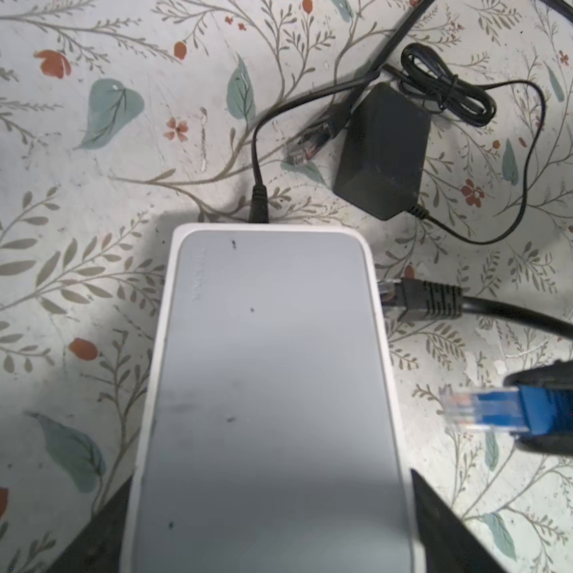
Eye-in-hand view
Input: To shrink the gap between the blue plug and the switch, which way in the picture should the blue plug be slid, right or left?
Output: Left.
Input: Suppose the camera faces due south. Is the blue plug on the west or east side of the switch?
Output: West.
